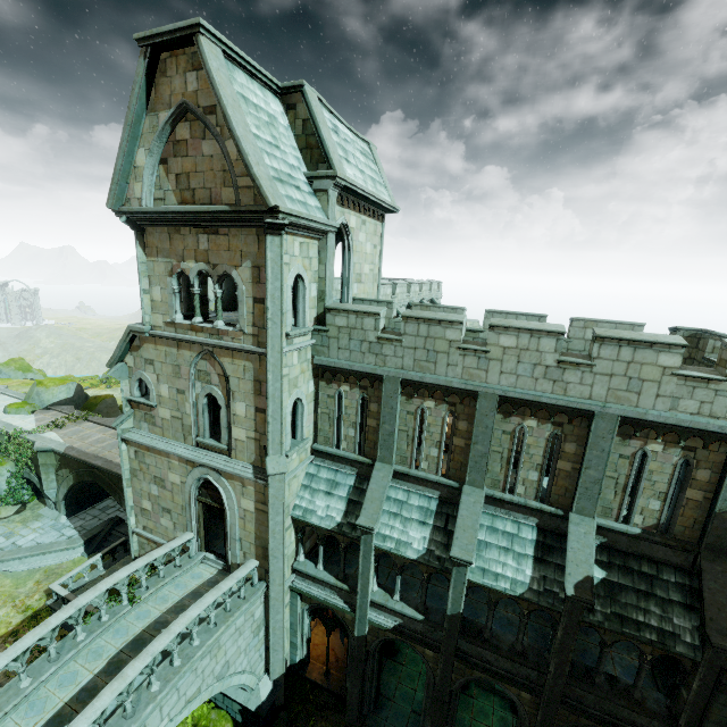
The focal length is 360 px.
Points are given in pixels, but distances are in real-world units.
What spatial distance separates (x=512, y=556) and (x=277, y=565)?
319 inches

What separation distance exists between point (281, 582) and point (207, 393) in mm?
7449

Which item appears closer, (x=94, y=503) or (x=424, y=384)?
(x=424, y=384)

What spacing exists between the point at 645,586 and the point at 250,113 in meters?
17.9

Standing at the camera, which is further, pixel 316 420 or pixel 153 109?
pixel 316 420

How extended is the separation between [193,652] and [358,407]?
8.79 m

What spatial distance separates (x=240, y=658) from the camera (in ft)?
42.0

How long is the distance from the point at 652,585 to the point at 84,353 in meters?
94.0

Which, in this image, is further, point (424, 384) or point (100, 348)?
point (100, 348)

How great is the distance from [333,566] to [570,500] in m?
9.23

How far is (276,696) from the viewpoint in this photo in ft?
48.3

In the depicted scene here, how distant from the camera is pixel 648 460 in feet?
33.7

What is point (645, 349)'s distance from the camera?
9.61 meters

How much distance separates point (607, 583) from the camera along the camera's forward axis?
10.6 m

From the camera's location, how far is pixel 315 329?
13.4 meters

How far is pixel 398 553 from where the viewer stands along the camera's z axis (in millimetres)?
12430

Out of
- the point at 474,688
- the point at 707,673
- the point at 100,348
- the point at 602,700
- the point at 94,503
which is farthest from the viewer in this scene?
the point at 100,348

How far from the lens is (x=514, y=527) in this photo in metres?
11.9

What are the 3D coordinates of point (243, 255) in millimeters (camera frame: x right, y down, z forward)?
(-3696, -3346, 11211)

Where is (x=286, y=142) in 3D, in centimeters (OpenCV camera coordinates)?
(-258, -744, 1223)

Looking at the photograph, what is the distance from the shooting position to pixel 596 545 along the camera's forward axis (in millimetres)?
11094

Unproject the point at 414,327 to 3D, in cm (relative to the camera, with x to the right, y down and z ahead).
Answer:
(166, -118, 1194)

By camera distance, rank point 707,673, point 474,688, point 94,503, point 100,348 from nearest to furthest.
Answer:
point 707,673
point 474,688
point 94,503
point 100,348
